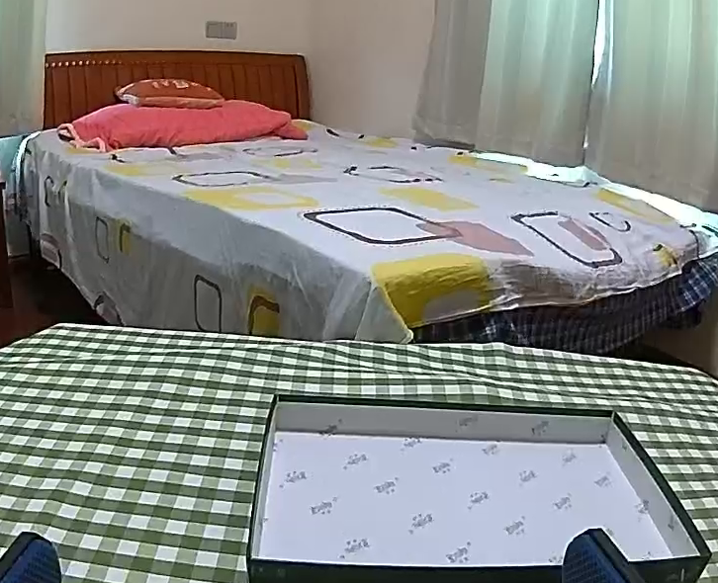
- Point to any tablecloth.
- (115, 481)
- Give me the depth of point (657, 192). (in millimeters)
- It's roughly 1759 mm from the lens.
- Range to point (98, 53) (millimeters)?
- Roughly 2325 mm from the viewpoint.
